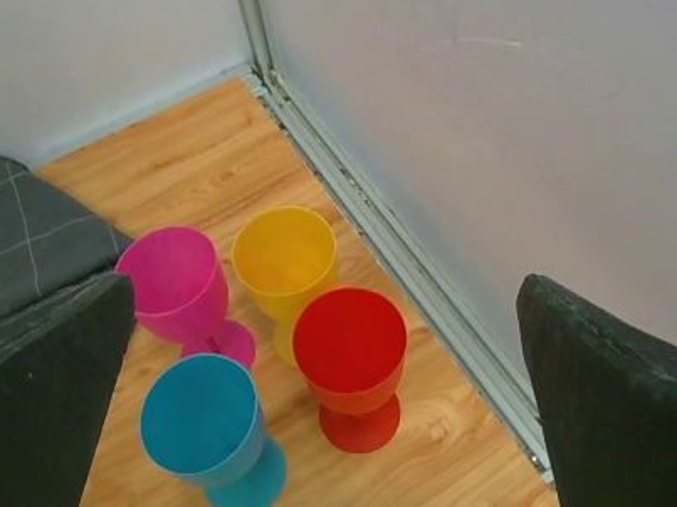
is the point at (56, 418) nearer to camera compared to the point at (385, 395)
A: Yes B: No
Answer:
A
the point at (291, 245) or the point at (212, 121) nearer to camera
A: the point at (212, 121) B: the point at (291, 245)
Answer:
B
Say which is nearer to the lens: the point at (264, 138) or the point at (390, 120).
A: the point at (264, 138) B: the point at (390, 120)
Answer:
B
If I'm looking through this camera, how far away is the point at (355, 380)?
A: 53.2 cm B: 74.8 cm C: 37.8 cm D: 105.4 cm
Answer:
A
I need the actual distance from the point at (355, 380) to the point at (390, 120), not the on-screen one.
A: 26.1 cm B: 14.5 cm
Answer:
A
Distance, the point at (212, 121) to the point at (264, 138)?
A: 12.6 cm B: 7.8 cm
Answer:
B
